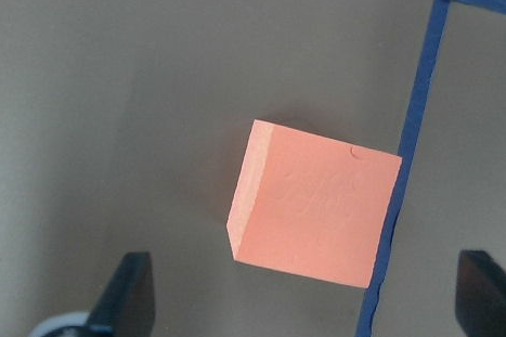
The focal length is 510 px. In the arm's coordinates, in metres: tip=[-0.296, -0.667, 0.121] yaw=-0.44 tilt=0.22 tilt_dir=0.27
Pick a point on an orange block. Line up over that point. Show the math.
Orange block: at (312, 196)
Where the gripper would land: (274, 226)
Gap right in the picture ≈ 0.016 m
Gap up in the picture ≈ 0.012 m
Picture right, in the arm's axes = (cos(yaw), sin(yaw)) = (cos(-0.44), sin(-0.44)) = (0.905, -0.426)
Picture up, in the arm's axes = (-sin(yaw), cos(yaw)) = (0.426, 0.905)
Move = gap right * picture right + gap up * picture up = 0.016 * (0.905, -0.426) + 0.012 * (0.426, 0.905) = (0.020, 0.004) m
New position = tip + move = (-0.296, -0.667) + (0.020, 0.004) = (-0.276, -0.663) m
Length of the move = sqrt(0.020^2 + 0.004^2) = 0.02040 m
Lined up to begin with (within 0.02 m)? 0.02040 >= 0.02, so no
